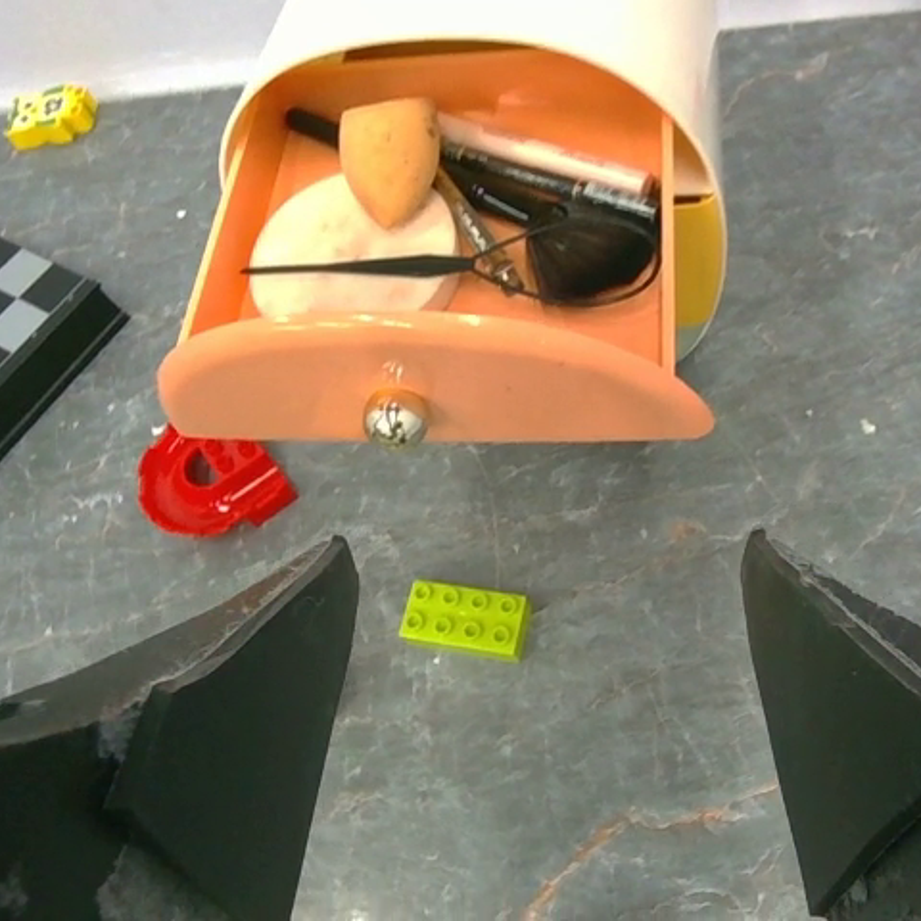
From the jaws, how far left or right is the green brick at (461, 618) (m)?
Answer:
left by 0.05 m
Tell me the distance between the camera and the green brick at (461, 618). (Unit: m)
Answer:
0.44 m
